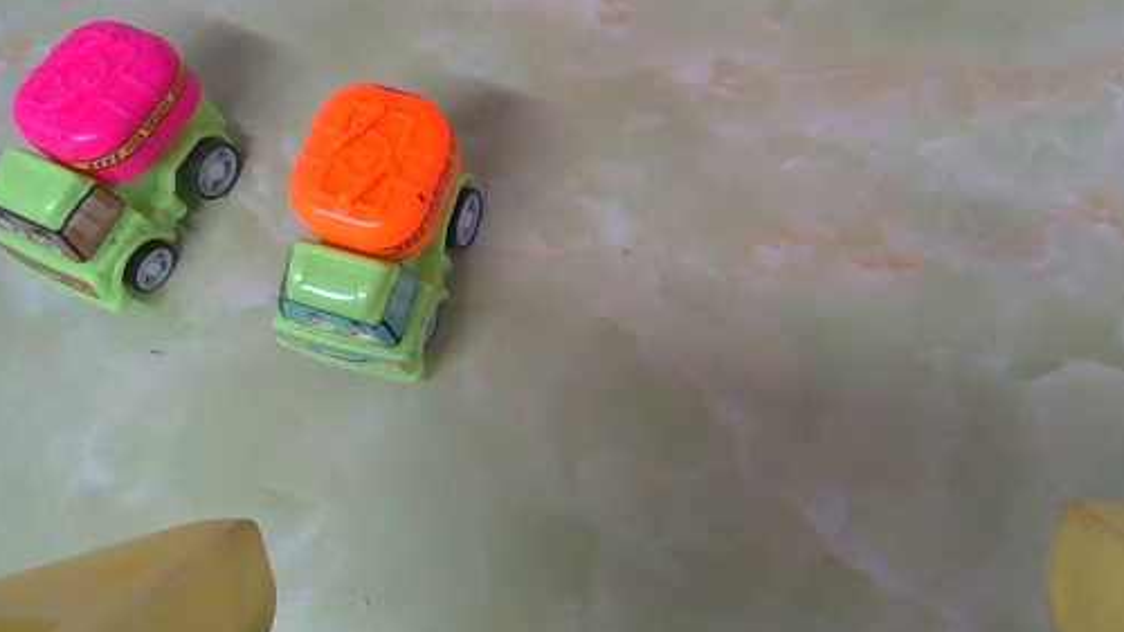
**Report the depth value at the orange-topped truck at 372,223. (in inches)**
5.9

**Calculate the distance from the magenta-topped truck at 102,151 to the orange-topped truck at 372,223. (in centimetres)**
5.6

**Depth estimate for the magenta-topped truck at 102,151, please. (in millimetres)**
161

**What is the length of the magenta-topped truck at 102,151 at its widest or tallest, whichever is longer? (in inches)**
2.0

